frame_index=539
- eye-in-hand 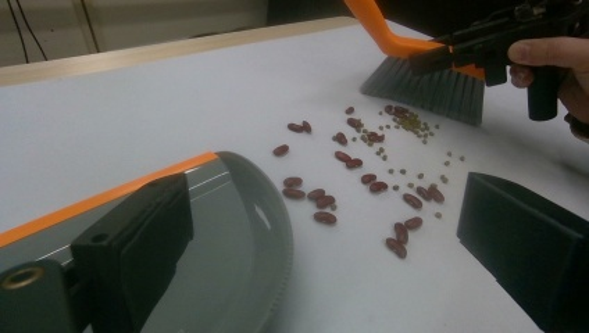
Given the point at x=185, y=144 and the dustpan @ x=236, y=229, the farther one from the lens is the point at x=185, y=144.
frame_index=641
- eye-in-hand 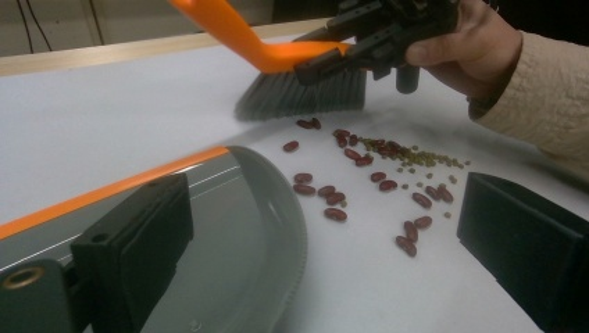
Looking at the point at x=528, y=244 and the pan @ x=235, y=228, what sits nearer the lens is the point at x=528, y=244.
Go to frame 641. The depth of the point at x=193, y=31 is 147.0 cm.
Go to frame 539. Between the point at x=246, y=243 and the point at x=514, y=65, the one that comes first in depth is the point at x=246, y=243.
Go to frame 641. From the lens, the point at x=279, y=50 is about 24.0 cm away.
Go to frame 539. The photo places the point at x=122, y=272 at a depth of 6.0 cm.
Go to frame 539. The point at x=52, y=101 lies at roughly 28.0 cm from the camera.
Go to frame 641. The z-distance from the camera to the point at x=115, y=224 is 6.6 cm.
